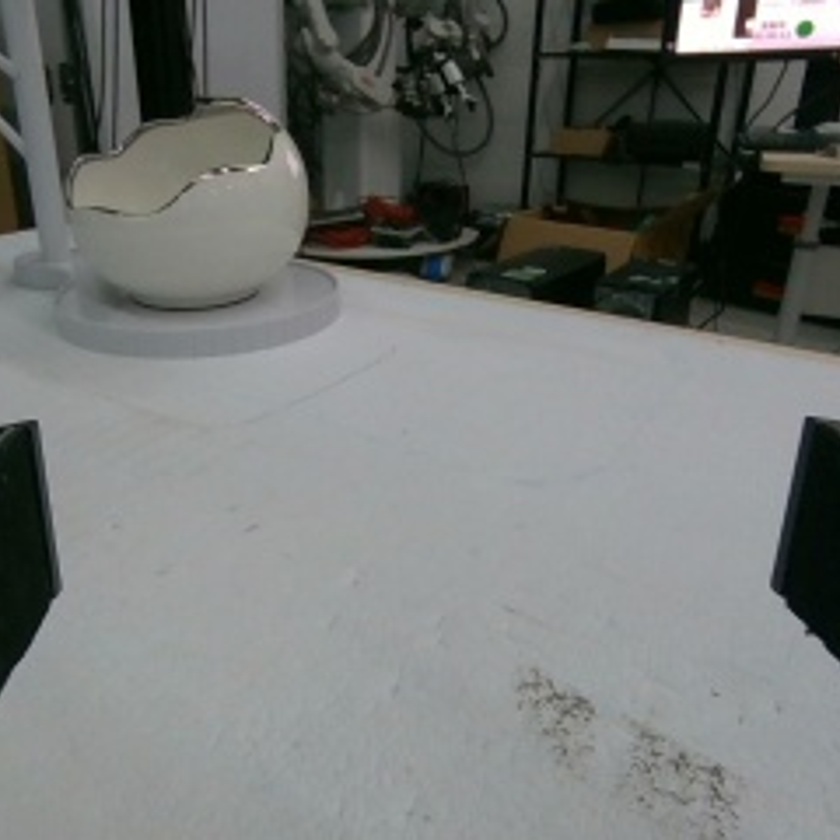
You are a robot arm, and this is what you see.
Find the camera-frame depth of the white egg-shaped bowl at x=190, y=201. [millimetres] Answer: 371 millimetres.
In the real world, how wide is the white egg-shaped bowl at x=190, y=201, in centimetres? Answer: 12.3 centimetres.
